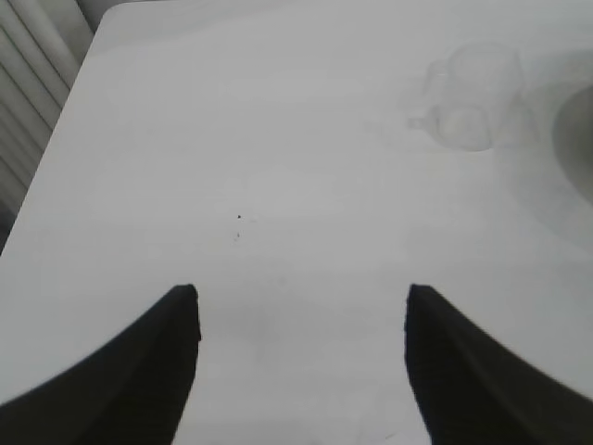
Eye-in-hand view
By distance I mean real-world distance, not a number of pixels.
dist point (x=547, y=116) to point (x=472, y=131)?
7.7 centimetres

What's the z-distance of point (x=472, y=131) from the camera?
46.1 centimetres

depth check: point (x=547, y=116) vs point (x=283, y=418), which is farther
Point (x=547, y=116)

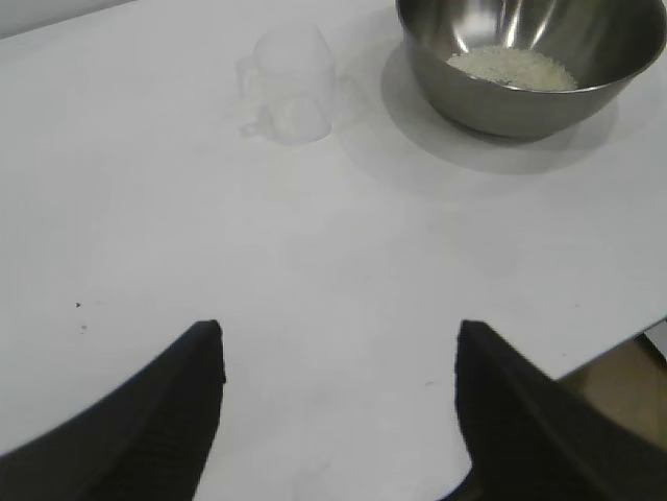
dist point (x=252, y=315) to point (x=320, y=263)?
6.2 centimetres

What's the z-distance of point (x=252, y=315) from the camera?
37.3 centimetres

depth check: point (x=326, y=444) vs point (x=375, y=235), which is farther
Point (x=375, y=235)

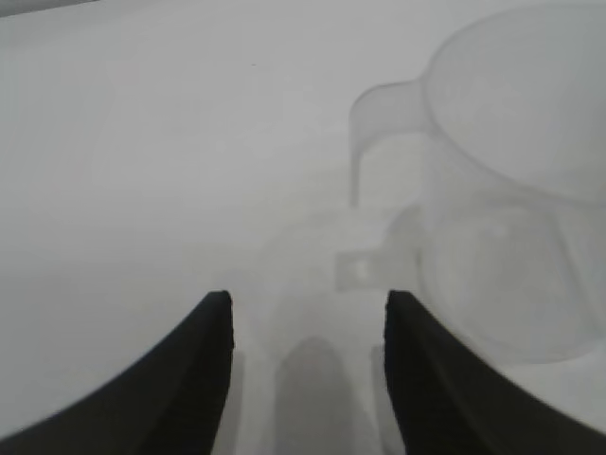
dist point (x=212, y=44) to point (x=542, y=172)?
19.4 centimetres

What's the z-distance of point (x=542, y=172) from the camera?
19.9 centimetres

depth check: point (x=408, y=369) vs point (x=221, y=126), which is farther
Point (x=221, y=126)

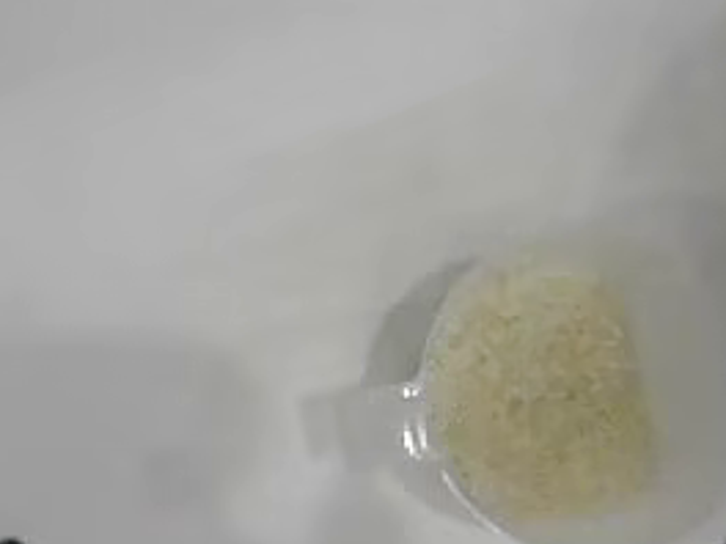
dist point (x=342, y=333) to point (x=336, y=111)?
5.8 centimetres

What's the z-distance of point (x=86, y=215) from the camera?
36.6 centimetres

